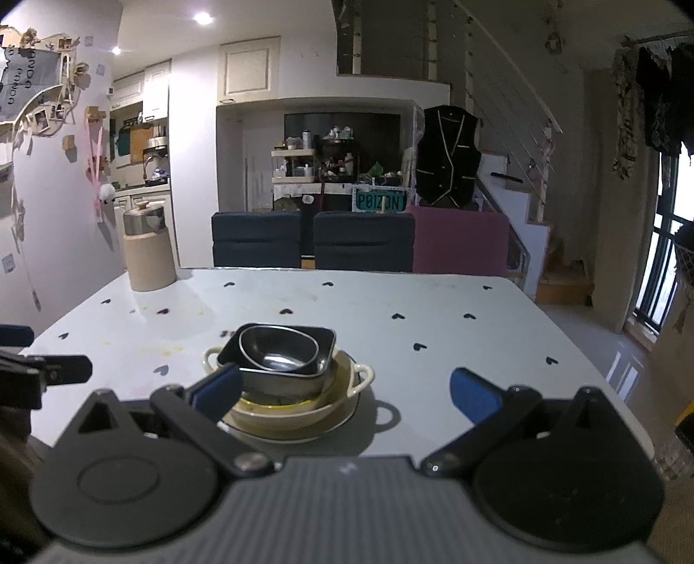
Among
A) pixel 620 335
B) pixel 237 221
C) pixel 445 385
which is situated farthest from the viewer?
pixel 620 335

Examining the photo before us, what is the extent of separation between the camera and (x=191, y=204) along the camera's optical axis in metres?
2.224

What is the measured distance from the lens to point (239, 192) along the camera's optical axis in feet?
8.265

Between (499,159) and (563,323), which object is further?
(563,323)

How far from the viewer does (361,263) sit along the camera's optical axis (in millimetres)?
1207

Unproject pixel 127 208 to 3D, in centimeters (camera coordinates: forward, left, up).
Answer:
(226.4, 197.2, 80.5)

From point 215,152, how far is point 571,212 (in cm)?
298.5

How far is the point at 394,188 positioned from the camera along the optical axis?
2157mm

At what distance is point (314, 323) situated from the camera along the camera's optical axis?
0.612 meters

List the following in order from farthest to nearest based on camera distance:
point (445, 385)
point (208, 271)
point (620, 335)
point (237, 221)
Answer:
point (620, 335) → point (237, 221) → point (208, 271) → point (445, 385)

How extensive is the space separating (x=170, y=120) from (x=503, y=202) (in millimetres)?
2625

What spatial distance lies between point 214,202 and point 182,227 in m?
0.371

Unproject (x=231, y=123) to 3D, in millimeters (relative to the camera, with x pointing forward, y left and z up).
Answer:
(2183, 959, 1419)

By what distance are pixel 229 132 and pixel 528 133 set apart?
227.6 cm

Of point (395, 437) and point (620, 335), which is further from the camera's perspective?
point (620, 335)

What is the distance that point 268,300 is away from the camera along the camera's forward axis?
0.705 m

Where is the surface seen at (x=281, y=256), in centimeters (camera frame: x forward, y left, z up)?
(121.4, 26.5, 16.5)

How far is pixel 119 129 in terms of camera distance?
2292 mm

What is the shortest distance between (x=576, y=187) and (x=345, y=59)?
2146 mm

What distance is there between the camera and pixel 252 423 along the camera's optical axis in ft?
1.047

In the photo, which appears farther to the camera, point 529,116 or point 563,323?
point 563,323

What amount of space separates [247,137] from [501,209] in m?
2.138

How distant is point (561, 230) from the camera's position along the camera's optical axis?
93.20 inches
